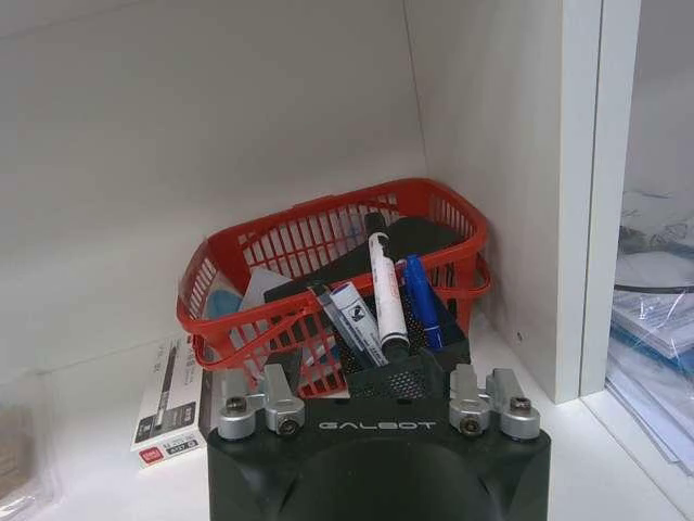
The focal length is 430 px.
which of the spot at (x=484, y=211) and the white marker at (x=384, y=290) does the camera see from farther away -> The spot at (x=484, y=211)
depth of the blue pen at (x=421, y=300) -> 280 mm
Depth of the spot at (x=663, y=309) from the viewer? -> 297 mm
